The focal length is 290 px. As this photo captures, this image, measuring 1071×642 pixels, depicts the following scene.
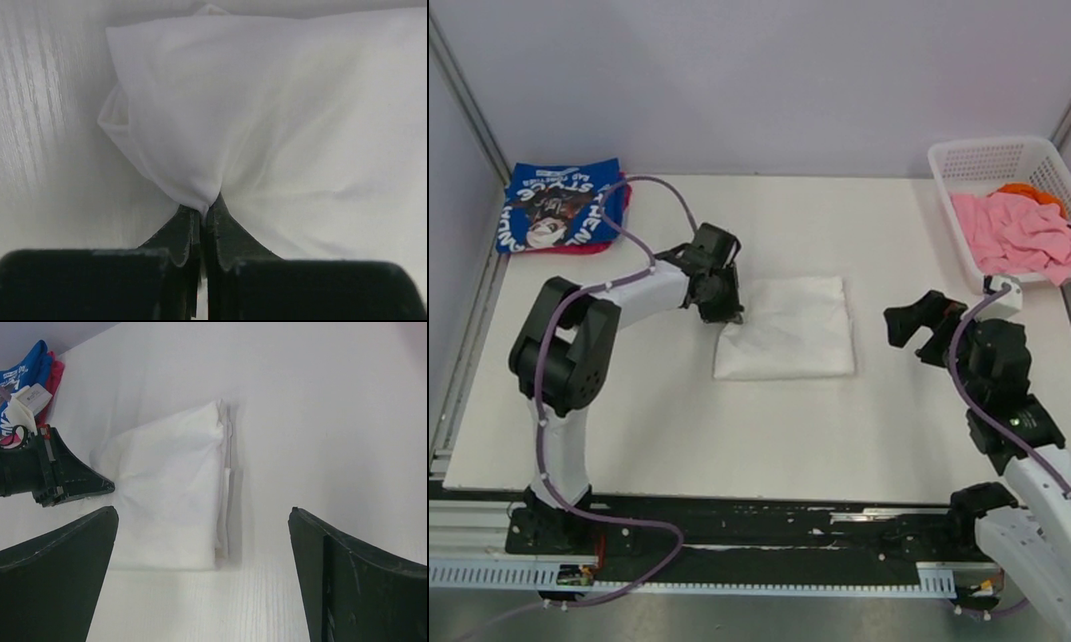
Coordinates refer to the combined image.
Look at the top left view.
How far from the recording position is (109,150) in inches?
4.92

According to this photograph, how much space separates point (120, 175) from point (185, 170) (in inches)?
1.22

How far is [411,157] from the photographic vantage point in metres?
0.167

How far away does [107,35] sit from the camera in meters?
0.107

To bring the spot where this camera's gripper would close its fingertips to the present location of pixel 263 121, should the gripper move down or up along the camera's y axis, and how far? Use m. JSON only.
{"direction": "up", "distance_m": 0.037}

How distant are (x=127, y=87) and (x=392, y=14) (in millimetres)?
123

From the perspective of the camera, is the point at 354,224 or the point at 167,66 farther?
the point at 354,224

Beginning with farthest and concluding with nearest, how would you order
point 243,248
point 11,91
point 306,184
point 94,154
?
point 306,184, point 94,154, point 11,91, point 243,248

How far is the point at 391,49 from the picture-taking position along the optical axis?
13.8cm

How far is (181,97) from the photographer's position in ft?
0.395

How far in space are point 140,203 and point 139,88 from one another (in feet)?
0.187

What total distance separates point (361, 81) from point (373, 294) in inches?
5.13

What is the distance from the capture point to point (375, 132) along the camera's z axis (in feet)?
0.506

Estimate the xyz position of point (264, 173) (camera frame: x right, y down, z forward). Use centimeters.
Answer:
(2.5, 0.7, 14.2)

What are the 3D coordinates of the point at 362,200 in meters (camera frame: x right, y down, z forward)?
(0.085, 0.023, 0.166)

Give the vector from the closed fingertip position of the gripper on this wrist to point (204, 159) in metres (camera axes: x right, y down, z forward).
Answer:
(0.001, -0.019, -0.023)

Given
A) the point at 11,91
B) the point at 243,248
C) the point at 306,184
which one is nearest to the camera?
the point at 243,248

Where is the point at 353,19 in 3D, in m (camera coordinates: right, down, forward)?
(0.062, -0.062, 0.128)

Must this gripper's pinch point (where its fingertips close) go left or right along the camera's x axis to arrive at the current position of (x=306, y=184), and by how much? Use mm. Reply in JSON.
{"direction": "right", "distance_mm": 54}

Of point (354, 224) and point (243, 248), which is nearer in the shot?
point (243, 248)

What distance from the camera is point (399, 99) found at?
15.1cm

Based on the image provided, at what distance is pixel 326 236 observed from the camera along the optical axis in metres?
0.167

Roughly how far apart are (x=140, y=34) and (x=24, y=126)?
0.188 ft

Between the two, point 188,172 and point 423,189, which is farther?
point 423,189

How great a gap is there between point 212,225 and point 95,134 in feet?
0.208

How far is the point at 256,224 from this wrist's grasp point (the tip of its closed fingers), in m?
0.031

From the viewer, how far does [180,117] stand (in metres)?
0.122
